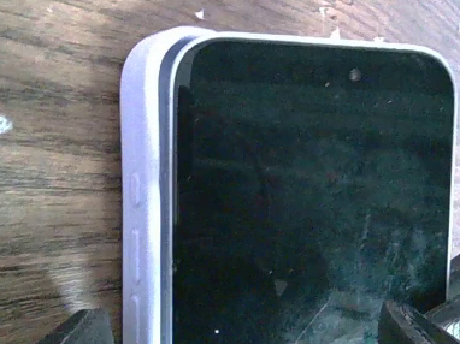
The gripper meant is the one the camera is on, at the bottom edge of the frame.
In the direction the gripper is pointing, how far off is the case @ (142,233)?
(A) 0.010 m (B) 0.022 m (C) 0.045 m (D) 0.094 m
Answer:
A
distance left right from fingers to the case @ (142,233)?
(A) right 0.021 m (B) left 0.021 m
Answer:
B
